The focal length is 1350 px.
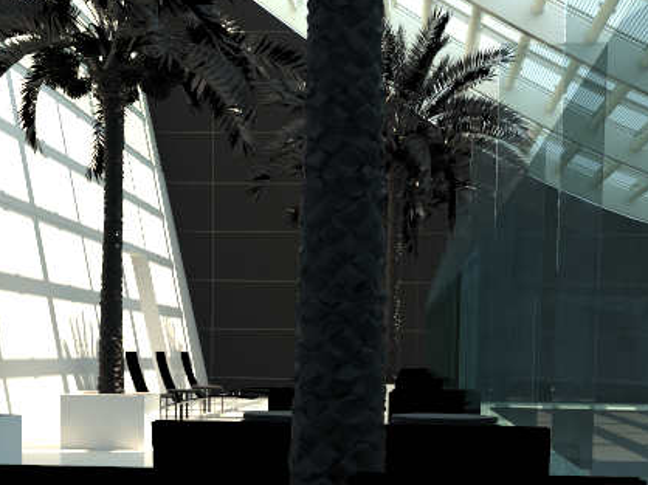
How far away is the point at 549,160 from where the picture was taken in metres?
6.70

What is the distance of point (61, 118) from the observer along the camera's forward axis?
974 inches

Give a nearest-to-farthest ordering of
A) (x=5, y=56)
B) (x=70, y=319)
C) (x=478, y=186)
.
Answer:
(x=478, y=186) → (x=5, y=56) → (x=70, y=319)

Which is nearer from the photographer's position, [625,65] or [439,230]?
[625,65]

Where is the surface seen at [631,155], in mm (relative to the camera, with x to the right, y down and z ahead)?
(850, -231, 3852)

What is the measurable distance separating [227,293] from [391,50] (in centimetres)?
1373

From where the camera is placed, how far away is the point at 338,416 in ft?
14.0

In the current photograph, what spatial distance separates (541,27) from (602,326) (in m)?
19.0

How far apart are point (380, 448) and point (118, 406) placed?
11.7 metres

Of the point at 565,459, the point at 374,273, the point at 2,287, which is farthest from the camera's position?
the point at 2,287

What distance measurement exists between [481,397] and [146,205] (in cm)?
2290

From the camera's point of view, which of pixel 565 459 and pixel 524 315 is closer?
pixel 565 459

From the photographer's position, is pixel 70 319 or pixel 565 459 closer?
pixel 565 459

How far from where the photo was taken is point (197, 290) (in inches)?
1380

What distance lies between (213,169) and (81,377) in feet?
47.0

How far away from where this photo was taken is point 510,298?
6659 mm

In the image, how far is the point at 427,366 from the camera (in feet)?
95.9

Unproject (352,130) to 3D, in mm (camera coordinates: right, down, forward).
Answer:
(90, -339, 4392)

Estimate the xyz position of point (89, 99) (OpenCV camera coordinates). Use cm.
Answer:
(-465, -274, 2775)

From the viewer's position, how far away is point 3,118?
2075 centimetres

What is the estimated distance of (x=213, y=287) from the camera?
35.1 m

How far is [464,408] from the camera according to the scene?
1035 cm

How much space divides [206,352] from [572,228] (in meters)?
31.4
